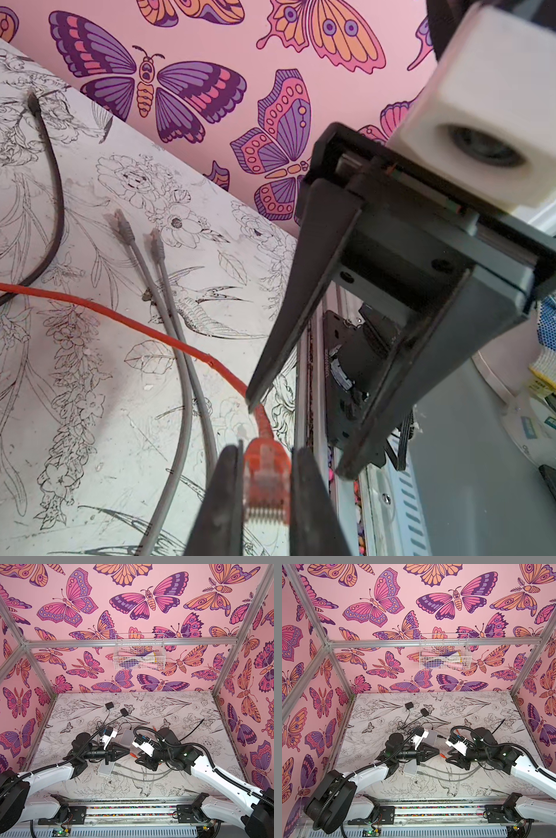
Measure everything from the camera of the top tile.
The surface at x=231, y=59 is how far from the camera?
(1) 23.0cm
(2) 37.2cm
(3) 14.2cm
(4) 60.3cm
(4) 60.3cm
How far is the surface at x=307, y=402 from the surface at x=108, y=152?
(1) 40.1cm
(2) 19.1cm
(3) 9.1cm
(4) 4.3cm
(1) 40.1cm
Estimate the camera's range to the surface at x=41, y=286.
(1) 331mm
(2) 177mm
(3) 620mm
(1) 331mm
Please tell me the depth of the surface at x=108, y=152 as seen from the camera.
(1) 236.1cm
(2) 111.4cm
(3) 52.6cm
(3) 52.6cm
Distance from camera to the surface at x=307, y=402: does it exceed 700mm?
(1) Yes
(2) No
(2) No
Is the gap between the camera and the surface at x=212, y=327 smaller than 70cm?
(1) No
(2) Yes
(2) Yes
